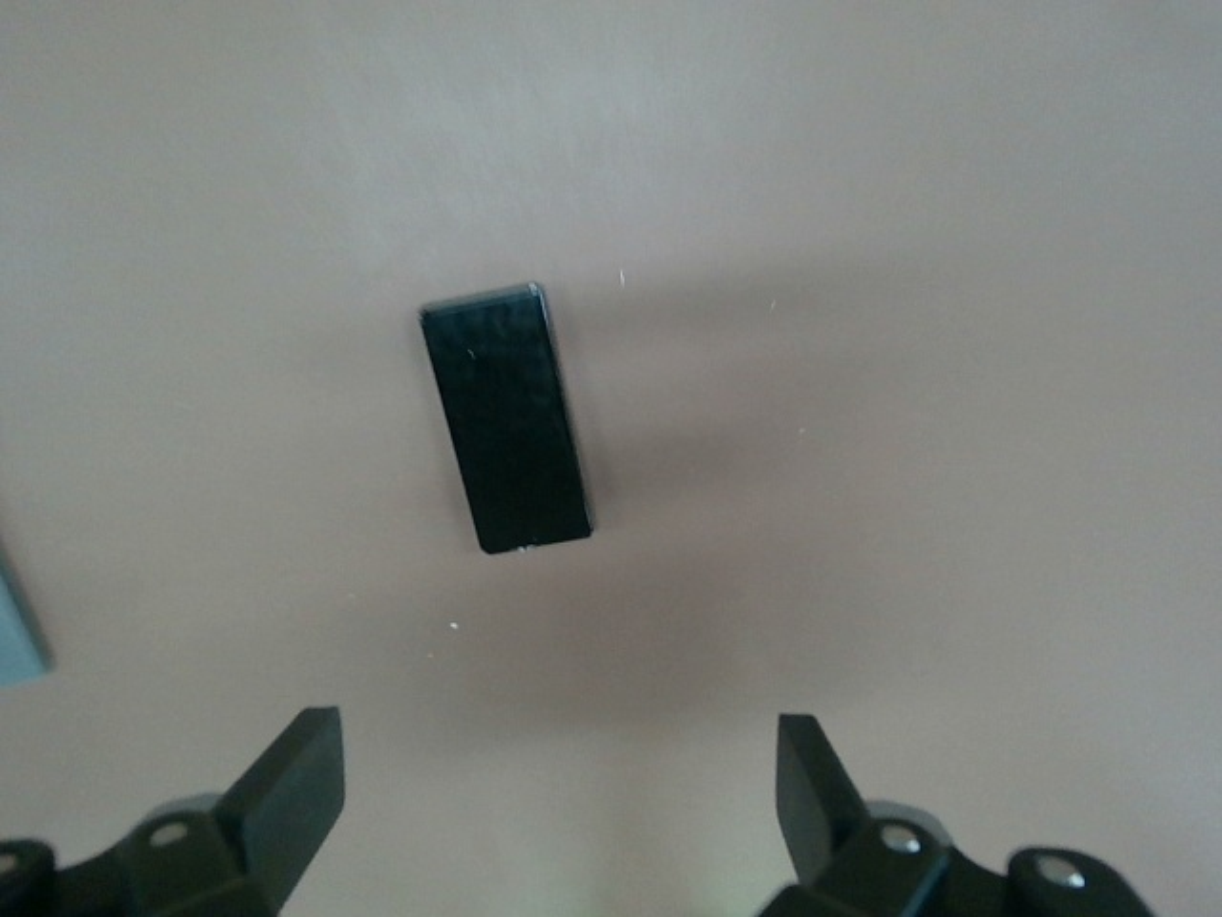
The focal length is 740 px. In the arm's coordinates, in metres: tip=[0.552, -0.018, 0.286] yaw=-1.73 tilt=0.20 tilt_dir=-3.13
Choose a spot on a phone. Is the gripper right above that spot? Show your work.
Phone: pixel (508, 421)
Spot straight below the gripper: (574, 409)
Offset right in the image ≈ -0.039 m
Offset up in the image ≈ -0.004 m
Image right, in the arm's axes = (cos(yaw), sin(yaw)) = (cos(-1.73), sin(-1.73)) = (-0.159, -0.987)
Image up, in the arm's axes = (-sin(yaw), cos(yaw)) = (0.987, -0.159)
Move = offset right × image right + offset up × image up = -0.039 × (-0.159, -0.987) + (-0.004) × (0.987, -0.159) = (0.002, 0.039) m
Target = tip + move = (0.552, -0.018) + (0.002, 0.039) = (0.554, 0.021) m
Length of the move = √(0.002² + 0.039²) = 0.039 m
Lined up (within 0.02 m)? 0.039 ≥ 0.02, so no
